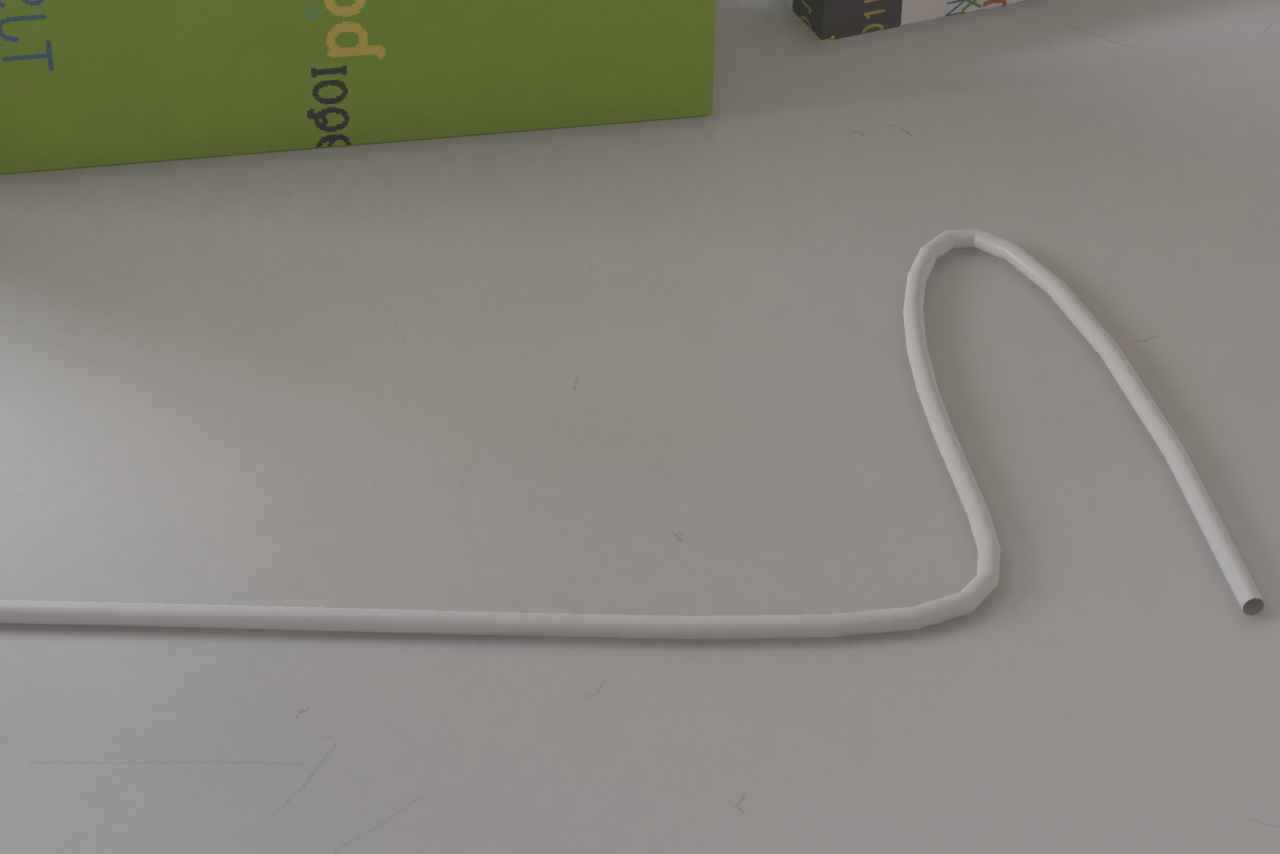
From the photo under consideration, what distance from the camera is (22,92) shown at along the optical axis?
1.611 ft

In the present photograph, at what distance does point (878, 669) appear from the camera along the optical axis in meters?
0.397

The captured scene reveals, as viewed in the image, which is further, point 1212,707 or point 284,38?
point 284,38

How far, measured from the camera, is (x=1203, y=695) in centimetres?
39.3

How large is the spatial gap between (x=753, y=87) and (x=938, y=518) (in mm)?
133

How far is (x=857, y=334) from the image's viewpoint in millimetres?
464

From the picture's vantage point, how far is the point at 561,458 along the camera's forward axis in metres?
0.436

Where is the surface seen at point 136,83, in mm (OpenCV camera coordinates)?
(-89, -61, 494)

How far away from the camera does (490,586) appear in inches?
16.15

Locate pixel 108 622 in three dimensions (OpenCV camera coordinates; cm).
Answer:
(-7.6, 2.8, 40.0)

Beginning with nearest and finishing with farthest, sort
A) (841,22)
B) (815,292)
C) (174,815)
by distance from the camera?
(174,815), (815,292), (841,22)

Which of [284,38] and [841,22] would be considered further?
[841,22]

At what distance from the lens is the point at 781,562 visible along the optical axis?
41.6 cm

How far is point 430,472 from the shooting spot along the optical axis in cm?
43.2

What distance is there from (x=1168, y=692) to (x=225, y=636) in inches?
5.27

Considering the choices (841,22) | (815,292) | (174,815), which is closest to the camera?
(174,815)

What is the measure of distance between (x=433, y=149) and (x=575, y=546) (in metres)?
0.118

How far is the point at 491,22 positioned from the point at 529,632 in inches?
5.64

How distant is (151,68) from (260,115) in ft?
0.071

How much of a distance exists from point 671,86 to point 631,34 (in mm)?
14

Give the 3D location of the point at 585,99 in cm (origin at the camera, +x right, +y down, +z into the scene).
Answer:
(-1.0, -6.0, 51.3)

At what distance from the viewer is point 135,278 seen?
475mm

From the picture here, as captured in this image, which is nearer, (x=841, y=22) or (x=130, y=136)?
(x=130, y=136)
